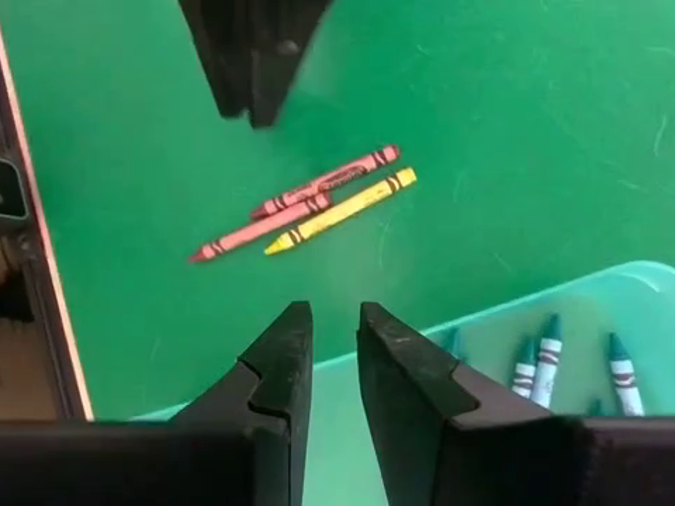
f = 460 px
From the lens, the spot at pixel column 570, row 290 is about 23.2 cm away.
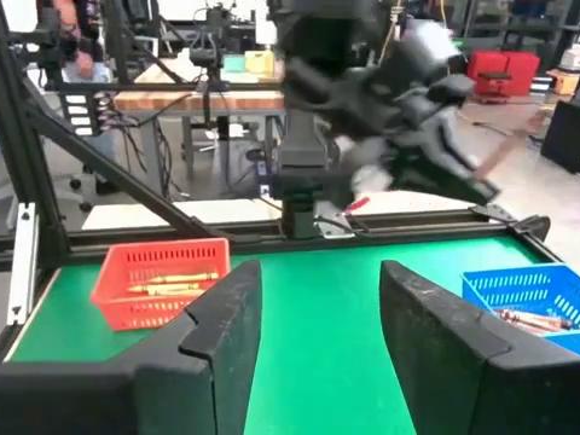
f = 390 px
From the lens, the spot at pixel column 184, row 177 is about 256.5 cm away.
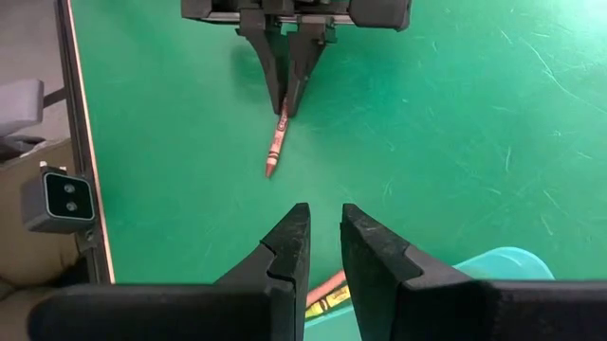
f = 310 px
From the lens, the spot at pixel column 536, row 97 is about 24.7 cm away.
